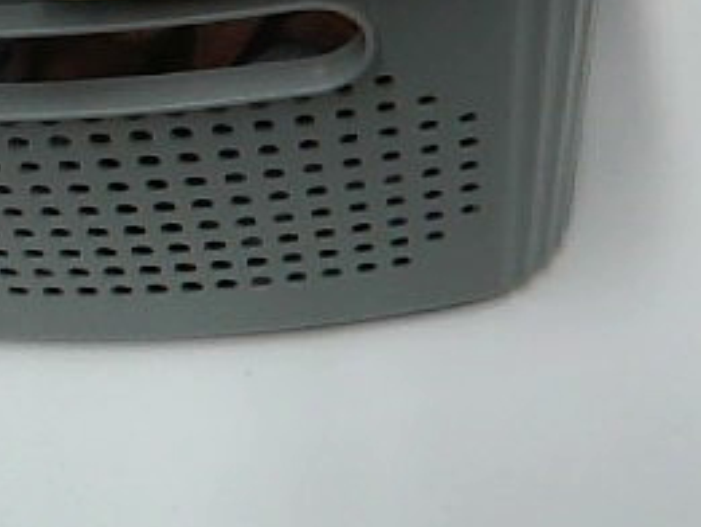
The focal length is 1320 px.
* **closest between the surface at 396,68 and the surface at 600,36:** The surface at 396,68.
* **the surface at 114,44 distance from lens:** 12.7 inches.
* **farthest of the surface at 686,504 and the surface at 398,33:** The surface at 686,504.
